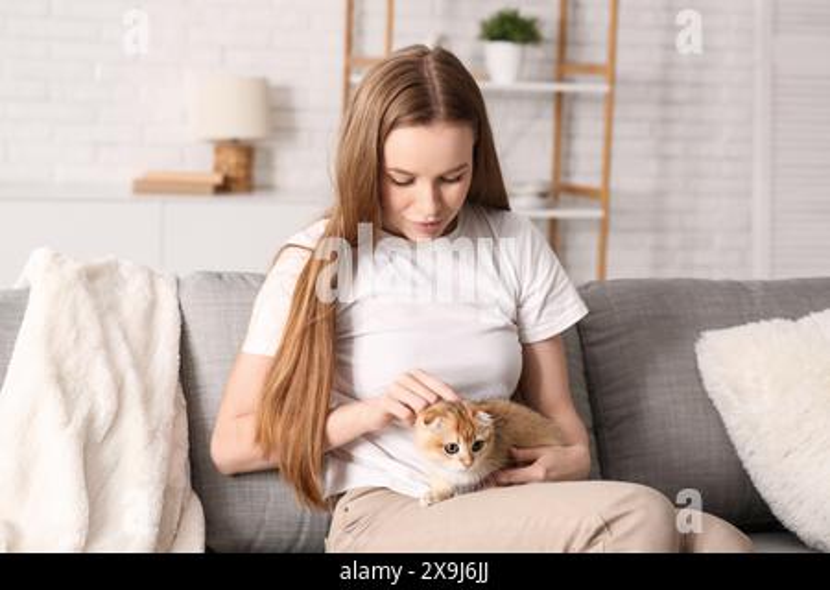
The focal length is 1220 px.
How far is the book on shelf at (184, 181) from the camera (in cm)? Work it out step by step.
Endpoints: (132, 183), (224, 183)
Real size: about 29.6 cm
Size in the image = 224 - 132 = 92 px
Depth = focal length * real size / size in the image = 1220 * 29.6 / 92 = 392.5 cm
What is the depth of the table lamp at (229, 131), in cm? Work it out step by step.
Endpoints: (231, 74), (231, 193)
Real size: about 39.4 cm
Size in the image = 193 - 74 = 119 px
Depth = focal length * real size / size in the image = 1220 * 39.4 / 119 = 403.9 cm
